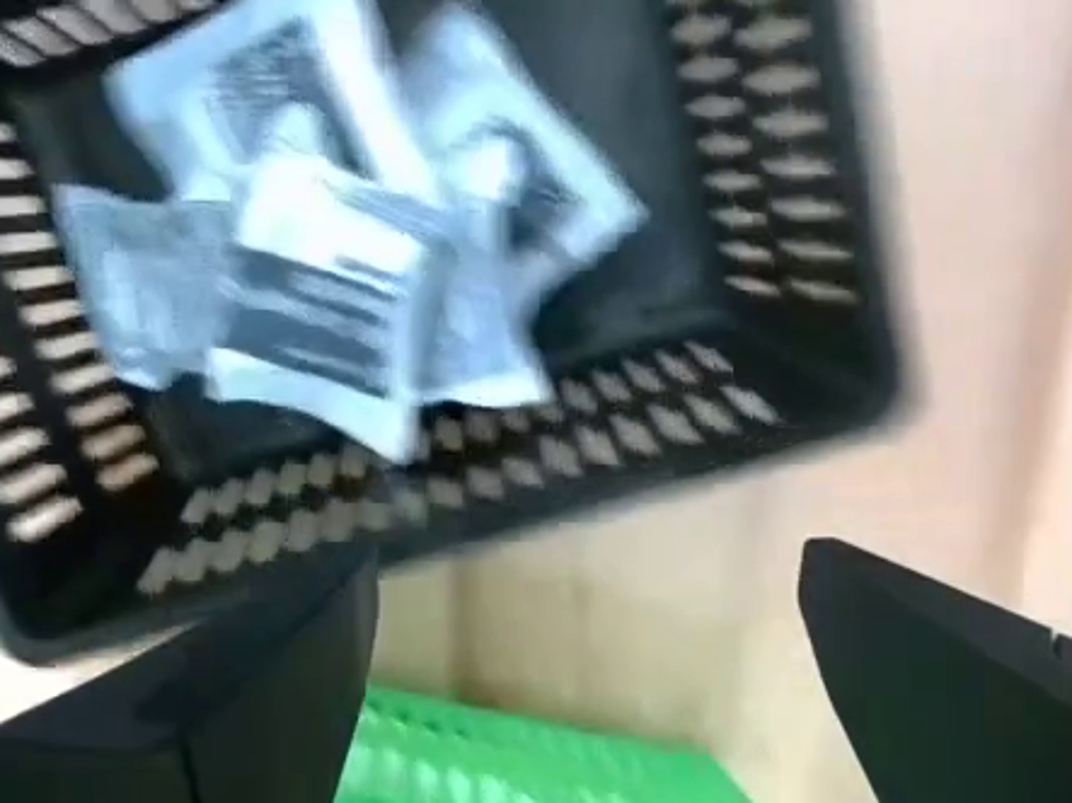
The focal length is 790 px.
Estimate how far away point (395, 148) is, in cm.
14.1
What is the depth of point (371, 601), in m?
0.104
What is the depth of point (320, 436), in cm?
17.1
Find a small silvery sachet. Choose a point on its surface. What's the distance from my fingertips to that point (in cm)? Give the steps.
Where the fingertips would meet: at (599, 579), depth ~ 11.0 cm
Small silvery sachet: at (146, 245), depth ~ 15.1 cm
Forward = object depth - fingertip depth = 15.1 - 11.0 = 4.1 cm
Right of the fingertips ~ -8.4 cm
Down from the fingertips ~ -5.7 cm
Distance = sqrt(forward**2 + right**2 + down**2) = sqrt(4.1**2 + (-8.4)**2 + (-5.7)**2) = 10.9 cm
